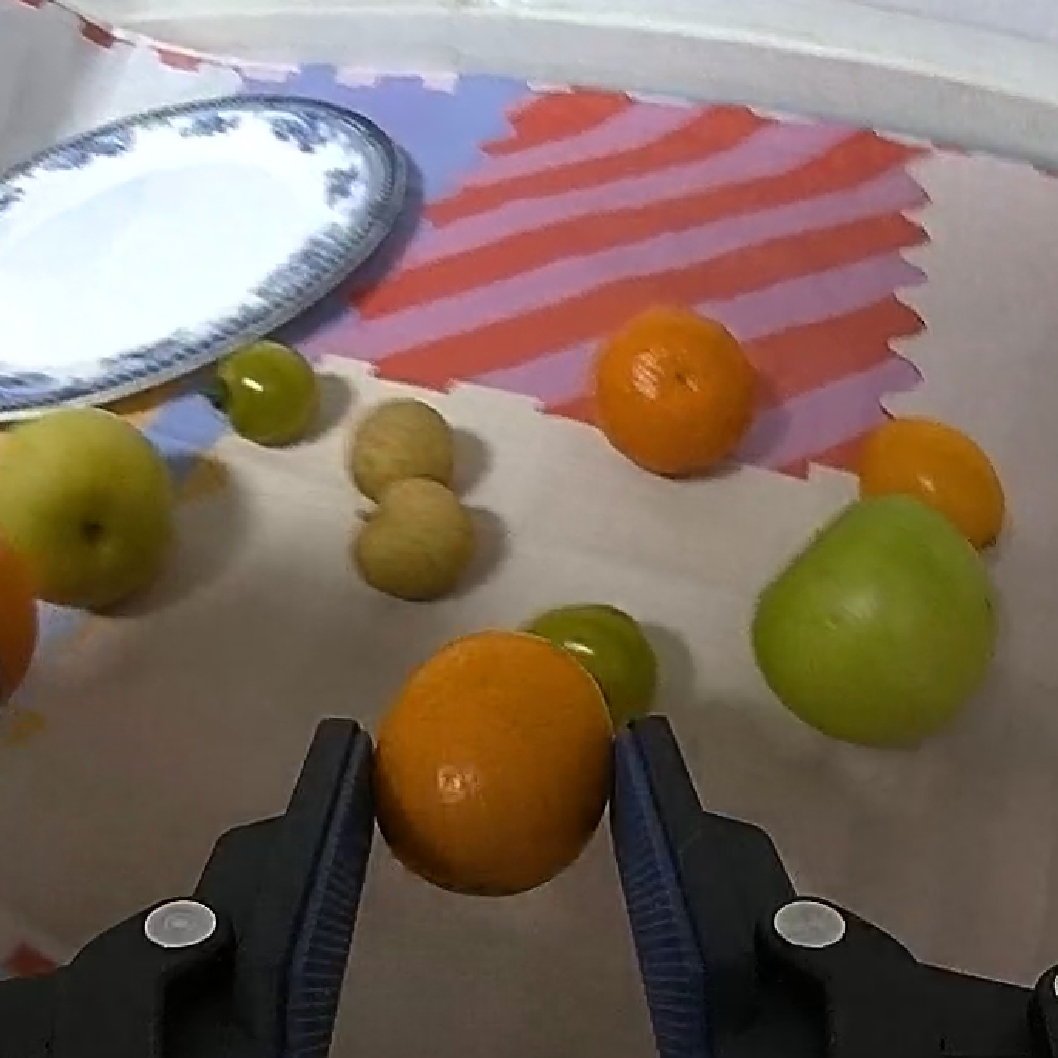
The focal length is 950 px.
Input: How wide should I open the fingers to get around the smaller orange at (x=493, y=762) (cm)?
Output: 2.9 cm
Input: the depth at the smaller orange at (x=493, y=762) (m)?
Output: 0.109 m
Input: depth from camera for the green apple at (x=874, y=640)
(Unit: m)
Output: 0.160 m
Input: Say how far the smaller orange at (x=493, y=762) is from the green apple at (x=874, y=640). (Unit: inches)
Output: 3.4 in
